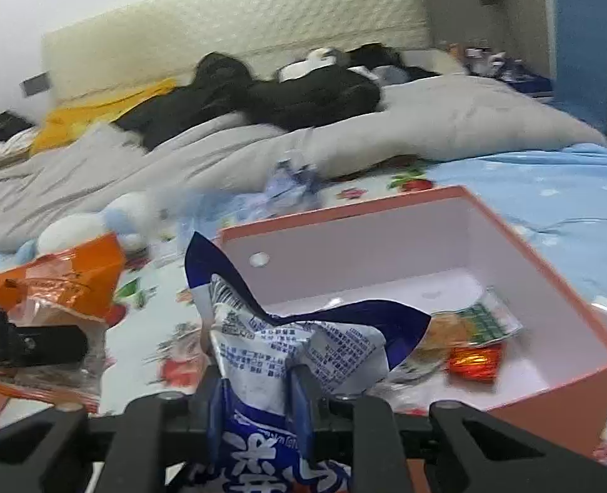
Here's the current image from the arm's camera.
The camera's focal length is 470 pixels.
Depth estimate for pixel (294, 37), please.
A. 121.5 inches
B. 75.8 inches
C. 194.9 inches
B. 75.8 inches
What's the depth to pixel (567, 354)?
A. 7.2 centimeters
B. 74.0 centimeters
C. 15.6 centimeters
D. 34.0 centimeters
D. 34.0 centimeters
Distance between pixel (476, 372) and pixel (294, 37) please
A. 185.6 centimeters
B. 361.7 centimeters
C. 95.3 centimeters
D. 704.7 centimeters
A. 185.6 centimeters
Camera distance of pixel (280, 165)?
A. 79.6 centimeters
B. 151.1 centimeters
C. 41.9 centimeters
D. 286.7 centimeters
A. 79.6 centimeters
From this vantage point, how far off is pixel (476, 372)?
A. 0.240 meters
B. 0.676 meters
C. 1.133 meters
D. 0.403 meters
D. 0.403 meters
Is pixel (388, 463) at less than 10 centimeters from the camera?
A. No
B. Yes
B. Yes
